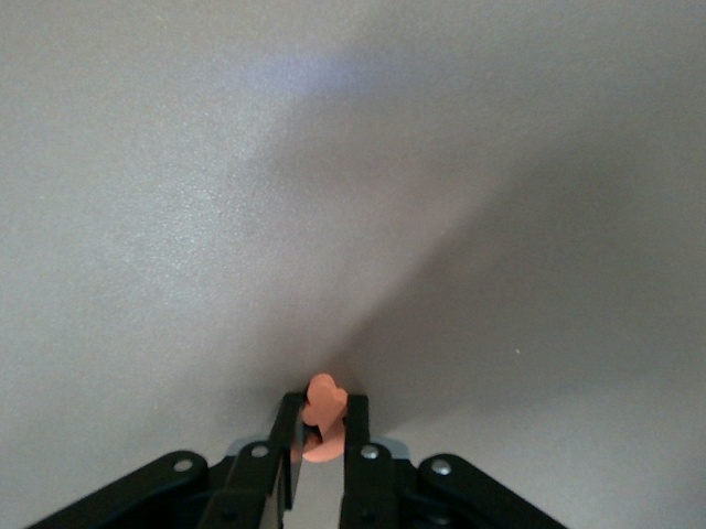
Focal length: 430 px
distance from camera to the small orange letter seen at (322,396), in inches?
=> That's 5.9 inches.
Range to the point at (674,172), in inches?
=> Around 5.4 inches.
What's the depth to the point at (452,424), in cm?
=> Depth: 15.8 centimeters.
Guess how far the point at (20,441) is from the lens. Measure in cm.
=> Around 16.2 centimeters.
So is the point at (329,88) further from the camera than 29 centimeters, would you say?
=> nope
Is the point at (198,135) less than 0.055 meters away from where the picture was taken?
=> nope
